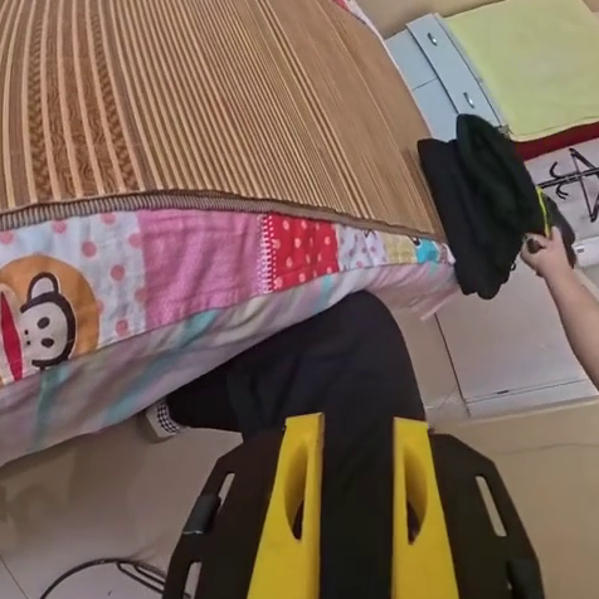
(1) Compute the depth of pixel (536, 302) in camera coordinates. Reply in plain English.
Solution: Approximately 2.53 m.
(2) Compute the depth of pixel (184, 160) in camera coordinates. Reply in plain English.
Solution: Approximately 0.31 m.
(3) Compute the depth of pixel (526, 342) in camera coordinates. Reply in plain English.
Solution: Approximately 2.59 m.
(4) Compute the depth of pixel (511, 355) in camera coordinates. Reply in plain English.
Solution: Approximately 2.67 m.
